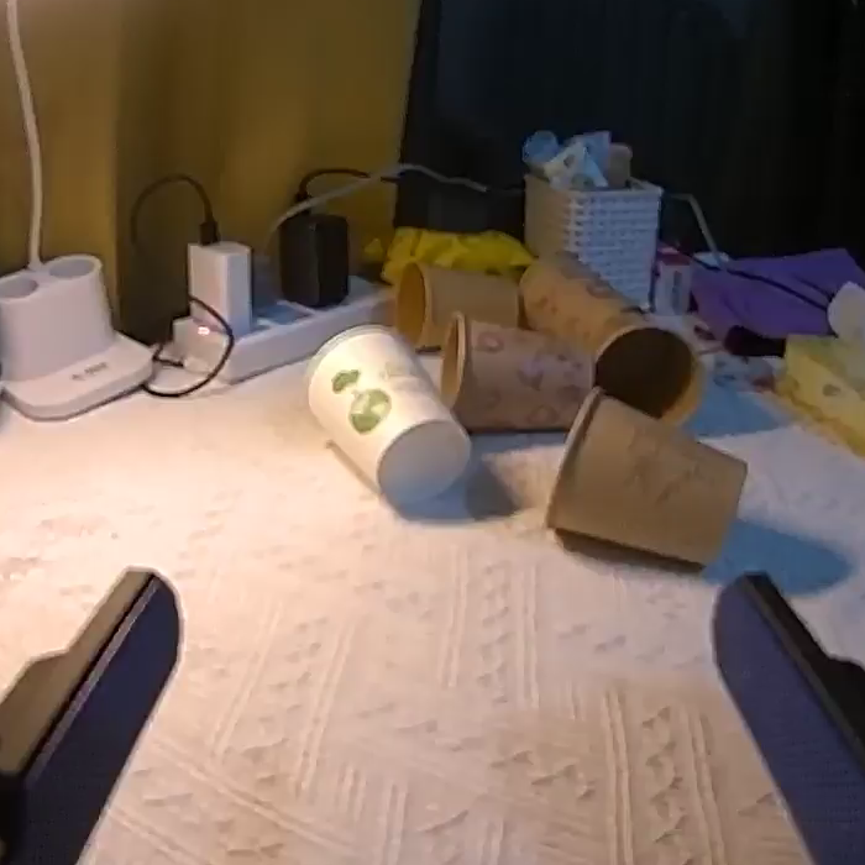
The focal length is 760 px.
Prompt: How long do you think the cup at (x=372, y=394) is?
(A) 10.2 cm
(B) 19.5 cm
(C) 5.3 cm
Response: (A) 10.2 cm

Prompt: Tell me how wide the cup at (x=372, y=394) is.
(A) 2.8 cm
(B) 12.5 cm
(C) 1.3 cm
(D) 5.9 cm
Response: (D) 5.9 cm

Prompt: Quick one: the desk lamp at (x=63, y=356) or the cup at (x=372, y=394), which is farther out from the camera?
(A) the desk lamp
(B) the cup
Response: (A) the desk lamp

